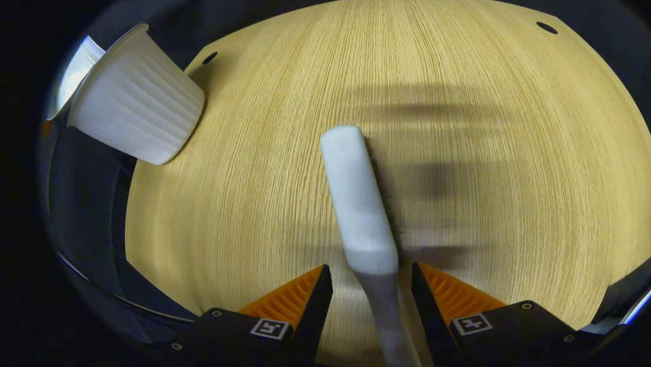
Compare the desktop at x=506, y=194 with the surface at x=460, y=84: which one is closer to the camera? Answer: Comparing the desktop at x=506, y=194 with the surface at x=460, y=84, the nearer to the camera is the desktop at x=506, y=194.
Find the depth of the small broom at x=359, y=194. Answer: In camera coordinates, the small broom at x=359, y=194 has a depth of 15.6cm.
Say which is nearer to the lens: the surface at x=345, y=143 or the surface at x=423, y=130. Answer: Looking at the surface at x=345, y=143 and the surface at x=423, y=130, what sits nearer the lens is the surface at x=345, y=143.
Camera distance of the surface at x=525, y=106? Answer: The surface at x=525, y=106 sits 15.7cm from the camera.
Tell me how far into the scene the surface at x=343, y=340 sits, measured from the camera. Answer: Seen from the camera, the surface at x=343, y=340 lies at a depth of 17.1cm.
For the log: distance between the desktop at x=506, y=194 and the small broom at x=359, y=194? Answer: The 3D distance between the desktop at x=506, y=194 and the small broom at x=359, y=194 comes to 13.9cm.
